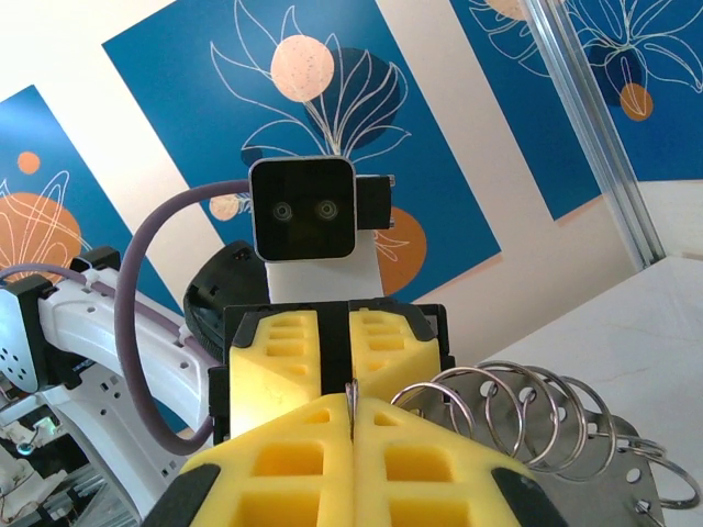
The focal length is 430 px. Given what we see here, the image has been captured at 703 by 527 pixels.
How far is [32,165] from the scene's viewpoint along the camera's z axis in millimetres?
687

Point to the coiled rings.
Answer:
(516, 407)

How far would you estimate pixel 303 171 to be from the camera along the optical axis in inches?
6.68

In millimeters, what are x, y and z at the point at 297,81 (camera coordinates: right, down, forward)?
(-84, -294, 696)

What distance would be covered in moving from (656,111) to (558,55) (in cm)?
17.7

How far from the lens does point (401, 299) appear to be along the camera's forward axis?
2.502ft

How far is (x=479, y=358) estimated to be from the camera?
31.13 inches

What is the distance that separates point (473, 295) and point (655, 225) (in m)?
0.332

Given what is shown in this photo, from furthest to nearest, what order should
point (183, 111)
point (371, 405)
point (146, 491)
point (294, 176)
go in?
point (183, 111) > point (146, 491) > point (294, 176) > point (371, 405)

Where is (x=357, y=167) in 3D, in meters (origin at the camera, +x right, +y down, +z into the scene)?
(0.014, -0.161, 0.724)

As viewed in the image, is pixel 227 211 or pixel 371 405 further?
pixel 227 211

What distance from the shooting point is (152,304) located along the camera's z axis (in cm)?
34.9

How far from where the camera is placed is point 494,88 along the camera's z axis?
0.720 m

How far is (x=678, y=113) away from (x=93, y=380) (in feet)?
2.565

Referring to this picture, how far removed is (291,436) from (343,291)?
4.55 inches

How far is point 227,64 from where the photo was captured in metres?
0.685

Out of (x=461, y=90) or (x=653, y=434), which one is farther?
(x=461, y=90)

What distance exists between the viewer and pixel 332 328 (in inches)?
6.74
